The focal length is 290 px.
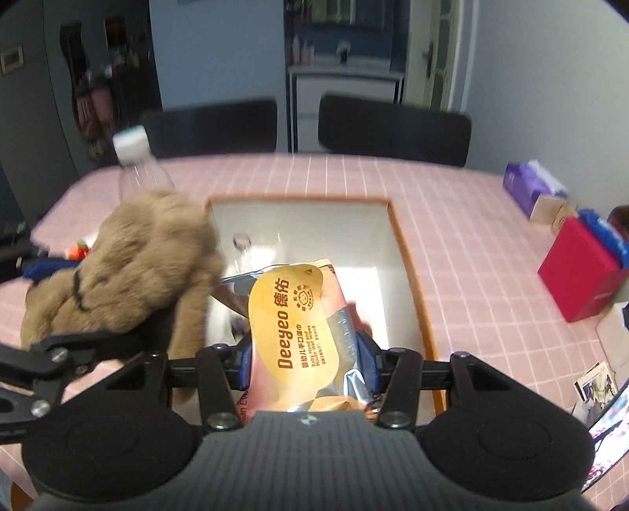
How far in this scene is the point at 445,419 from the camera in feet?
0.166

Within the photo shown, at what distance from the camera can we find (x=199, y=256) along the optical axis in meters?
0.137

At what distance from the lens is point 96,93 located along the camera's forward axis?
193.6 centimetres

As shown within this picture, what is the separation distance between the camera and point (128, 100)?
2.274 metres

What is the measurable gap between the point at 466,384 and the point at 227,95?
83.59 inches

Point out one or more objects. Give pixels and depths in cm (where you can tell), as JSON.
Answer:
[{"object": "plush toy", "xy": [130, 267], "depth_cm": 12.1}, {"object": "white box", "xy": [404, 278], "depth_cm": 26.1}, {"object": "pink tiled table", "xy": [464, 252], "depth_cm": 43.3}, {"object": "purple tissue pack", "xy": [531, 189], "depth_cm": 48.7}, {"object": "capped clear bottle", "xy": [138, 165]}, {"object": "red box", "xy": [578, 271]}]

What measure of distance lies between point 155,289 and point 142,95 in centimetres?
353.8

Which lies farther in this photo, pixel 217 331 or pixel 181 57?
pixel 181 57

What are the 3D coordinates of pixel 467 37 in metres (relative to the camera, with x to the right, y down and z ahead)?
(0.594, -0.871, 0.749)

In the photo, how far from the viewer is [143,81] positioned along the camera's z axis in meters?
2.438

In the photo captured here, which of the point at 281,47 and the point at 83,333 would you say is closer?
the point at 83,333

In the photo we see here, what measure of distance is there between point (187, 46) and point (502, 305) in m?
2.167

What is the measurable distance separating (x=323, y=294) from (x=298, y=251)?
0.230 m

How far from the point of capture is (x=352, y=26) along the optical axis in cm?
176.2

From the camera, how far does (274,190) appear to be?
55.0 centimetres

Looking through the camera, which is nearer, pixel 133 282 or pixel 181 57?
pixel 133 282

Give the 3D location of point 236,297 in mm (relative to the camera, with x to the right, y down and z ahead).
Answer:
(-39, 16, 148)

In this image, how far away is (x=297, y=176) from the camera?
0.591 m
